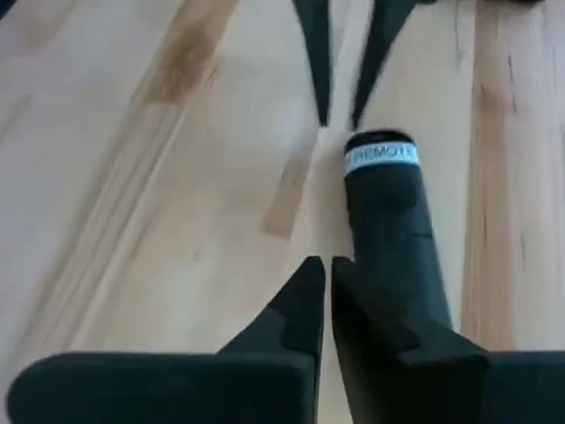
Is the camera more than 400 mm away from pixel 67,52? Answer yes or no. no
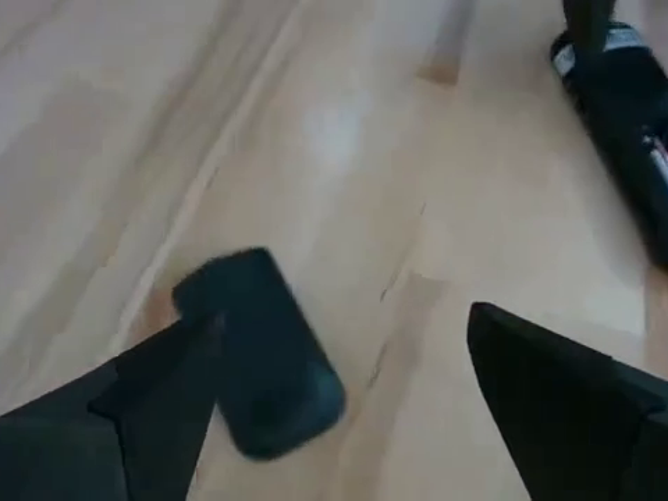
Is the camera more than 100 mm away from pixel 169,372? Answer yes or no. no
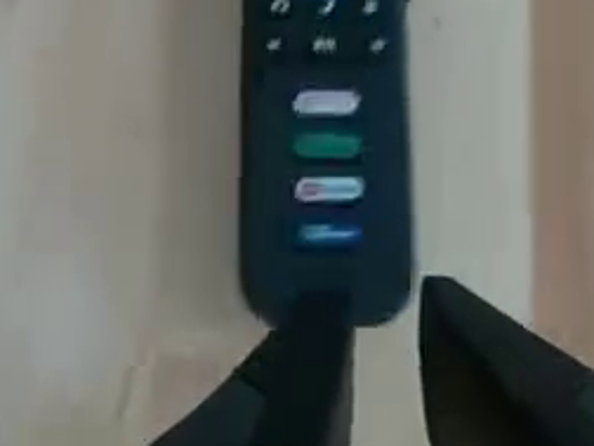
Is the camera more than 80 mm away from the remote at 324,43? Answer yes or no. yes
